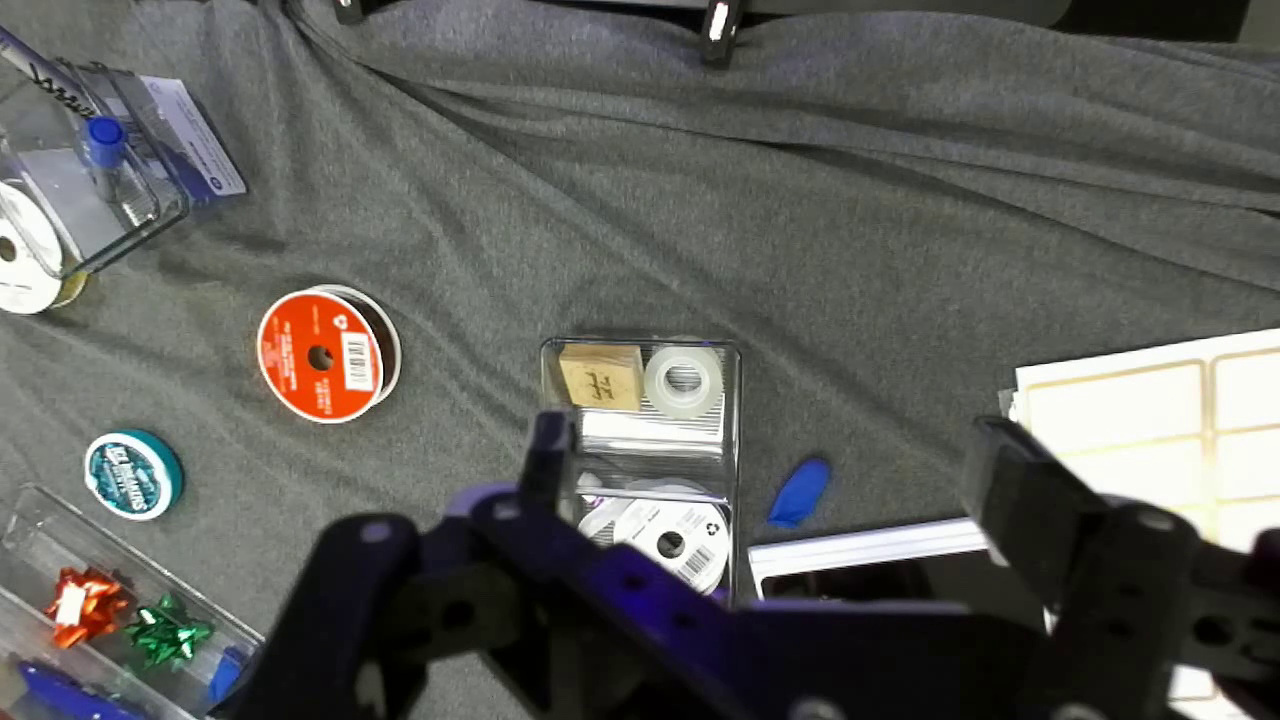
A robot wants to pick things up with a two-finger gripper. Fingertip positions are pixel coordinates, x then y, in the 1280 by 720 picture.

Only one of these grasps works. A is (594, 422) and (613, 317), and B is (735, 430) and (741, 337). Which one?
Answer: A

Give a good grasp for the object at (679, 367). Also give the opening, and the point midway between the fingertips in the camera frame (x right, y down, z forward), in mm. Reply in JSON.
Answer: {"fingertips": [[633, 420], [644, 328]], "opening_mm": 68, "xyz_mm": [0, 8, 506]}

